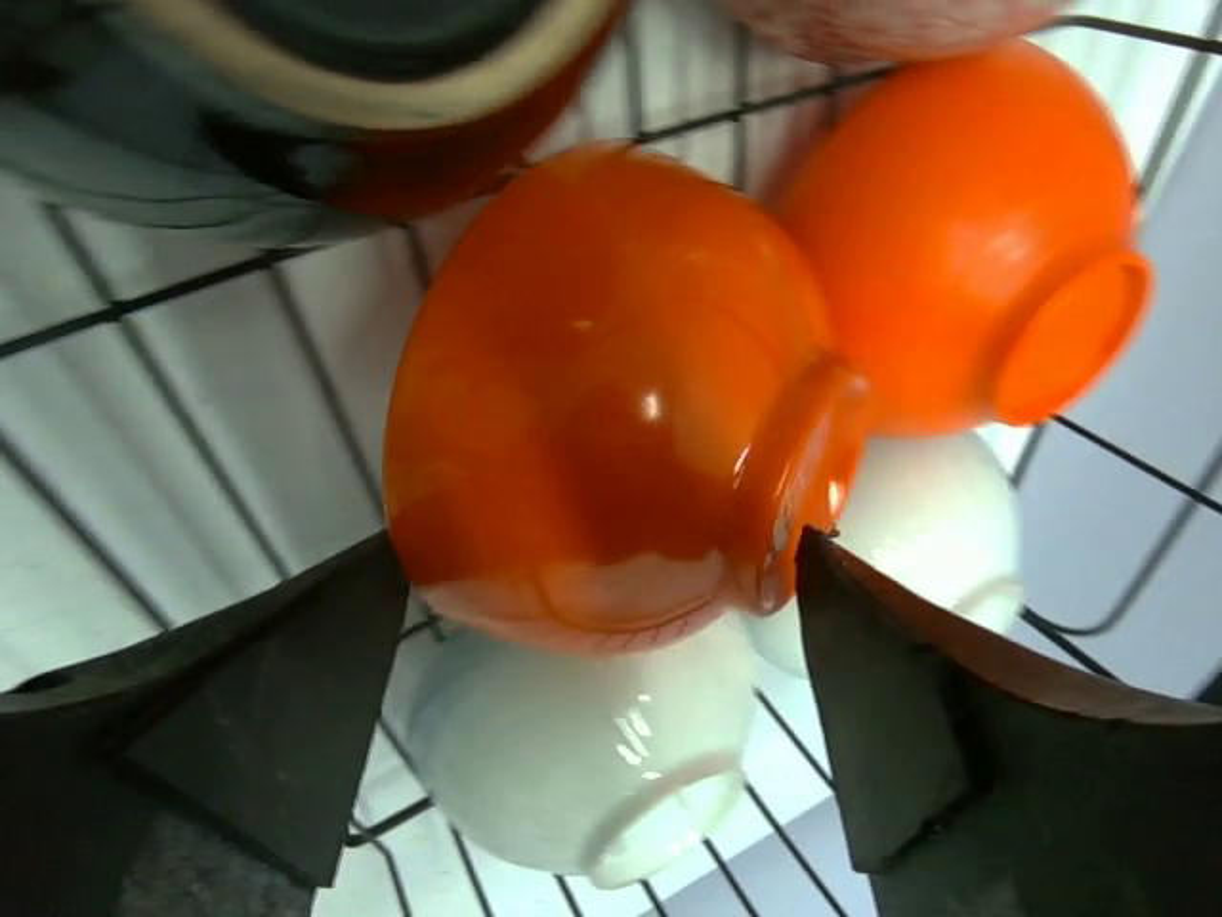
How wide do my fingers need to spread to hold the glossy orange bowl seen at column 625, row 419? (in cm) A rough figure will do. Answer: The real-world width of the glossy orange bowl seen at column 625, row 419 is close to 9 cm.
I'm wondering how far the dish rack seen at column 715, row 134 is from the glossy orange bowl seen at column 625, row 419. (in cm) A rough figure will do. Answer: Measured point to point, the glossy orange bowl seen at column 625, row 419 and the dish rack seen at column 715, row 134 are 10 cm apart.
